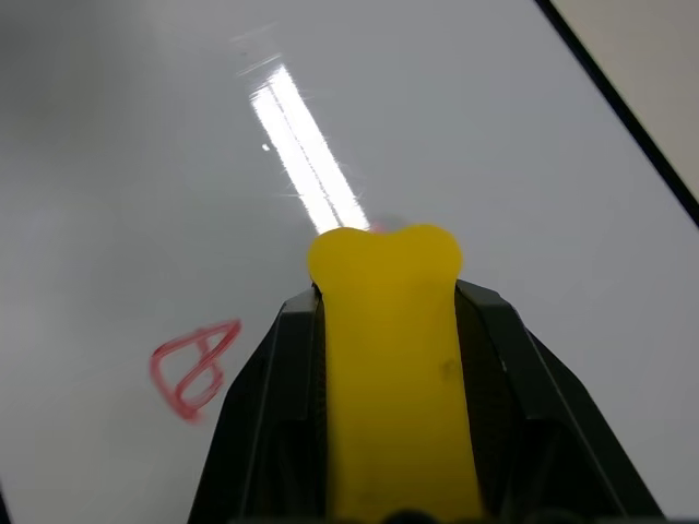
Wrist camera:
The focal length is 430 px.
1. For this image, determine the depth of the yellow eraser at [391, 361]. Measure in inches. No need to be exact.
3 inches.
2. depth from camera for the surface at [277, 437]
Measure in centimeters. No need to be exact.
6 centimeters.
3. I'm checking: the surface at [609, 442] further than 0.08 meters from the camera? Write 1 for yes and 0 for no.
0
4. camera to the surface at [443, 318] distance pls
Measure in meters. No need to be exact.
0.09 meters.
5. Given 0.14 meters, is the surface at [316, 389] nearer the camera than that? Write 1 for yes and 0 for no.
1
